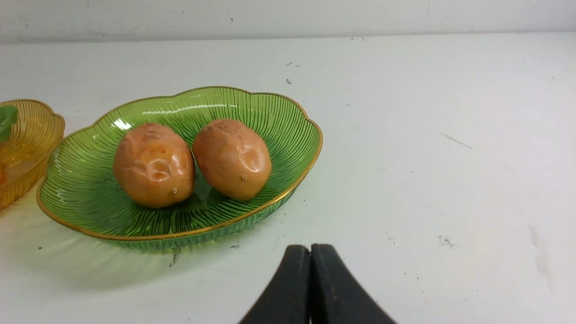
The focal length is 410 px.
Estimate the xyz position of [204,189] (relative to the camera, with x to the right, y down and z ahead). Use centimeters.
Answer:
(-8.8, 1.9, 39.1)

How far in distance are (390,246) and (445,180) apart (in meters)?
0.104

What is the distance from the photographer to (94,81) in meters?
0.638

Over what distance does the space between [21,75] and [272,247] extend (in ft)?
2.005

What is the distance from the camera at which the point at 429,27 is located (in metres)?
0.716

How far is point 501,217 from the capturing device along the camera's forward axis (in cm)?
34.1

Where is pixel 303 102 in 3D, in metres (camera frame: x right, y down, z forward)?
(0.008, -0.088, 0.534)

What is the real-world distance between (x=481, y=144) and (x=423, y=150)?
61 mm

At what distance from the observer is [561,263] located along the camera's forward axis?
0.300m

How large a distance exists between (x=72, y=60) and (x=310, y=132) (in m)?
0.549

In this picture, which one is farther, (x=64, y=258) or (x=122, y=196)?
(x=122, y=196)

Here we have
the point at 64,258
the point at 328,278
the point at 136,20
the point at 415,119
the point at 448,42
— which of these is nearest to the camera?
the point at 328,278

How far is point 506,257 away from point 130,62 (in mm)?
636

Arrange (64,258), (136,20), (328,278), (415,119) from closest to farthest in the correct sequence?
(328,278)
(64,258)
(415,119)
(136,20)

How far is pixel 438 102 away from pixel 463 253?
24.9cm

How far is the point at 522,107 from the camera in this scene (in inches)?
18.95

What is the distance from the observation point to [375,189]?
0.382m

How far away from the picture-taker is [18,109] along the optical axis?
48.3 centimetres

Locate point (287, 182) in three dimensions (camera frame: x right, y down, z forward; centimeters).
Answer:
(-0.8, 1.2, 37.5)

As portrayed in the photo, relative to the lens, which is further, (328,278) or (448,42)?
(448,42)

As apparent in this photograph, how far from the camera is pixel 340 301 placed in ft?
0.273

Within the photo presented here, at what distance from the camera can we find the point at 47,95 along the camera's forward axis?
0.610m

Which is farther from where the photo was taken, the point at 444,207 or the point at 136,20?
the point at 136,20
